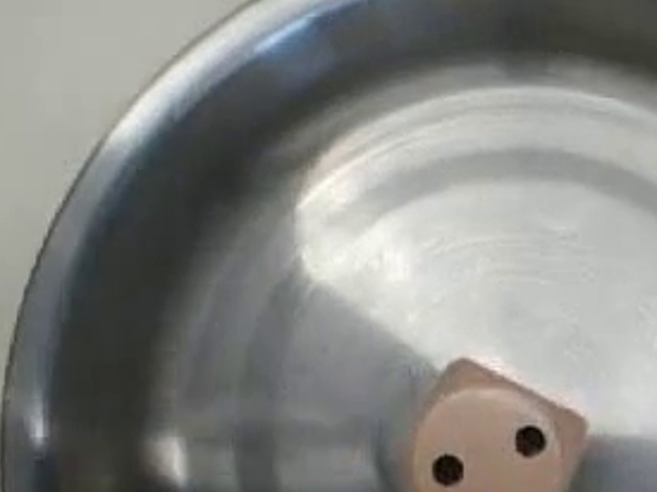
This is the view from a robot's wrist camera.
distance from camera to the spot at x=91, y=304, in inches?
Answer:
8.7 in
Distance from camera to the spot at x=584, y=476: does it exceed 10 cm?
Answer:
Yep
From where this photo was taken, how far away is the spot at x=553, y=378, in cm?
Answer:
23.9 cm
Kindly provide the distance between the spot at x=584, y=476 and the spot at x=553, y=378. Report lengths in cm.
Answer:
2.1 cm
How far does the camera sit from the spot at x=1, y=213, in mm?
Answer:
263 mm
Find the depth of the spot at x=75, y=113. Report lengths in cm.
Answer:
26.3 cm
